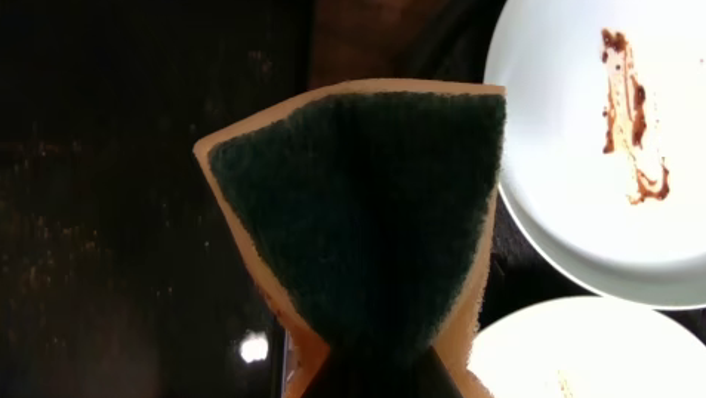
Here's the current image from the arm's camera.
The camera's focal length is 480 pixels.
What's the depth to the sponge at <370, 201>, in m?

0.08

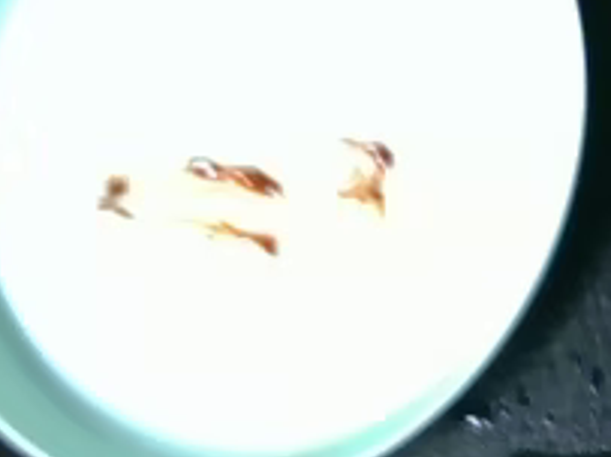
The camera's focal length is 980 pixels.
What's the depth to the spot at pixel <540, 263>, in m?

0.22

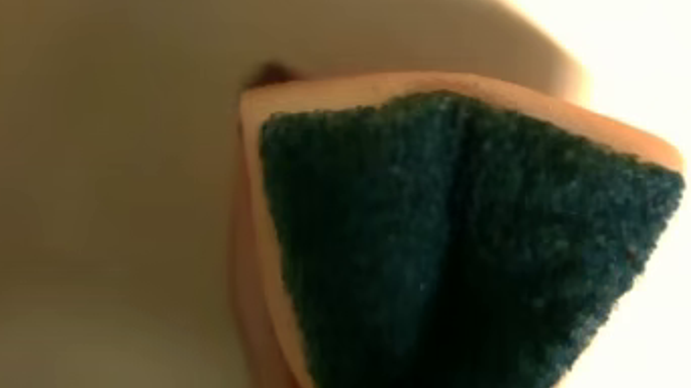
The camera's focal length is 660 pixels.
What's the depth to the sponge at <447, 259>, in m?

0.08

